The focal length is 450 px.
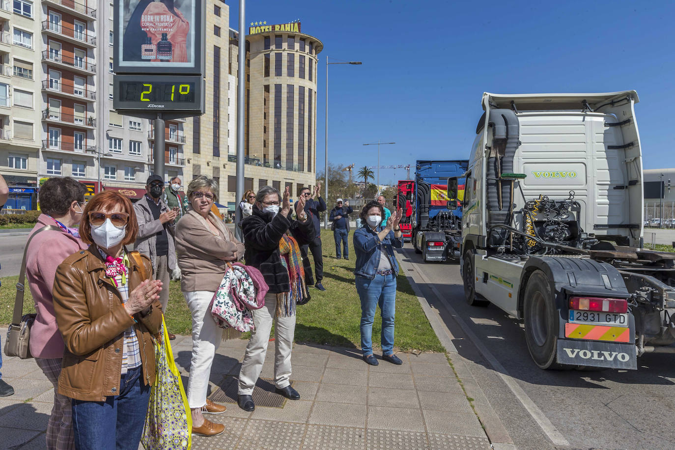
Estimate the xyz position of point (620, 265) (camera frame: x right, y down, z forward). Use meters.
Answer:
(3.41, 0.49, 5.45)

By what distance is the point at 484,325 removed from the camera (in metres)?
7.37

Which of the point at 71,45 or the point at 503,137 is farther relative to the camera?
the point at 71,45

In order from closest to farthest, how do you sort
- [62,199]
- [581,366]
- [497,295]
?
[62,199] → [581,366] → [497,295]

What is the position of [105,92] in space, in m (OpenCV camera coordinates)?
(-24.34, -13.97, 47.62)

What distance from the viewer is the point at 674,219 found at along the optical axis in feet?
202

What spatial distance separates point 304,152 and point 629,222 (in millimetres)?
70938

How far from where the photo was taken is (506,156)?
7203mm

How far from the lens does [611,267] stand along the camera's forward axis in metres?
4.83

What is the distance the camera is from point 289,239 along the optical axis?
410 centimetres

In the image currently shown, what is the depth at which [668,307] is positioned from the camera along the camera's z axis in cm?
441

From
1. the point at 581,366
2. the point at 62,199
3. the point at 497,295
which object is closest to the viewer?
the point at 62,199

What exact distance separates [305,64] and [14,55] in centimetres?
4417

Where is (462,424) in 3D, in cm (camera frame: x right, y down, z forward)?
(102, 162, 368)

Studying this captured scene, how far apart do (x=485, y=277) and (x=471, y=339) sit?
1370 millimetres

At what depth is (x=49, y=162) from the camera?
43.0m

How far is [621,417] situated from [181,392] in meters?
3.80

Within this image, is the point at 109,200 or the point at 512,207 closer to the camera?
the point at 109,200

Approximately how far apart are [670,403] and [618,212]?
12.3 ft

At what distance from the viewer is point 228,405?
3.90 meters

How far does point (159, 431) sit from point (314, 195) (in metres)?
2.56

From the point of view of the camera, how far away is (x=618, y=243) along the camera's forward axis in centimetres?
738

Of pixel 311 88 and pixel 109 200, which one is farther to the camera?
pixel 311 88
